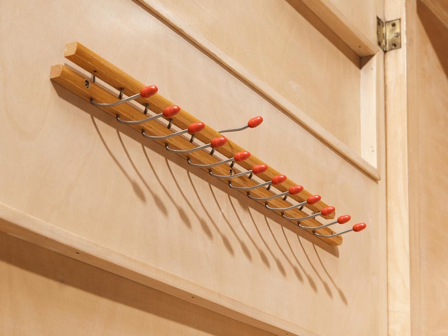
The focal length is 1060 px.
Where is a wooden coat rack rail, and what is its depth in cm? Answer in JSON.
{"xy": [183, 142], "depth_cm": 124.5}
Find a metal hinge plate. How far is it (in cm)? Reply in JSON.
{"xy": [388, 34], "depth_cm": 184.8}
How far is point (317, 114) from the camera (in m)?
1.629
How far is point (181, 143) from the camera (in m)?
1.243
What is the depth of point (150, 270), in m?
1.154
